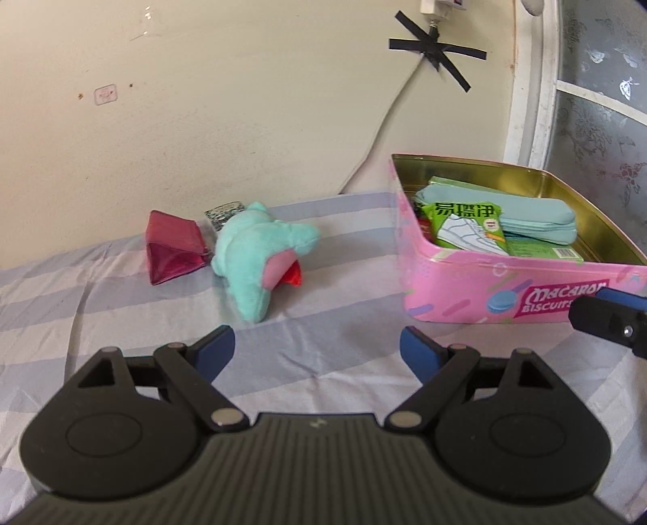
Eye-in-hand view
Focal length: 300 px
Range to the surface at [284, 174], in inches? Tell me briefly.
Estimated at 17.0 in.
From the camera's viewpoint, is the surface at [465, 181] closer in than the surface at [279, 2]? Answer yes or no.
No
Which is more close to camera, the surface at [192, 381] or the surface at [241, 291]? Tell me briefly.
The surface at [192, 381] is closer to the camera.
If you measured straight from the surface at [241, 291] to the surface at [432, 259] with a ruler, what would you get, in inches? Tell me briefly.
Best guess: 5.7 in.
